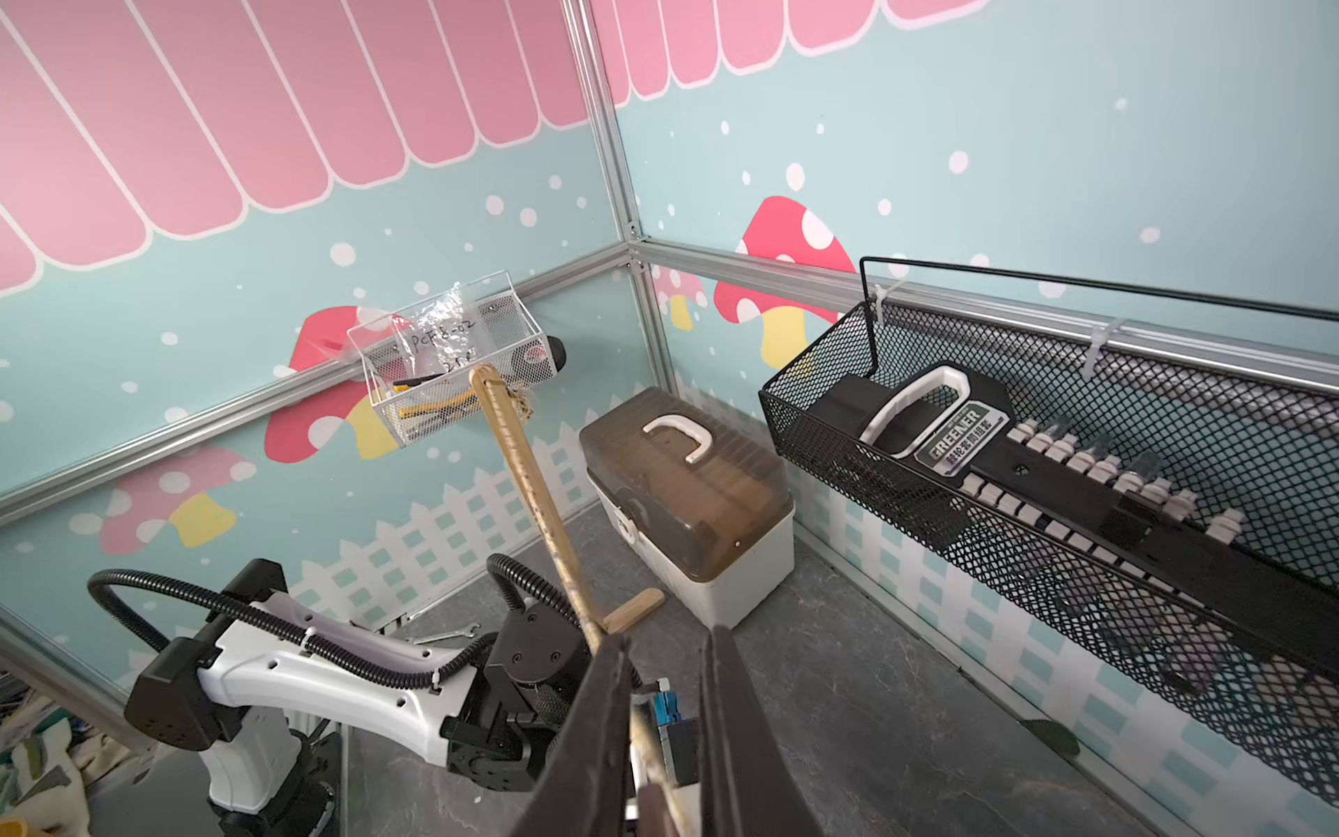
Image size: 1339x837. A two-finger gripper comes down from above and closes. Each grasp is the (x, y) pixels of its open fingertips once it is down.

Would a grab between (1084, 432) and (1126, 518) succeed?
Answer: No

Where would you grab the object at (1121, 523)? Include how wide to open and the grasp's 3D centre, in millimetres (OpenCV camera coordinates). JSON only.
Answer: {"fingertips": [[1087, 502], [1174, 548]], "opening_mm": 41, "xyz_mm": [278, 66, 277]}

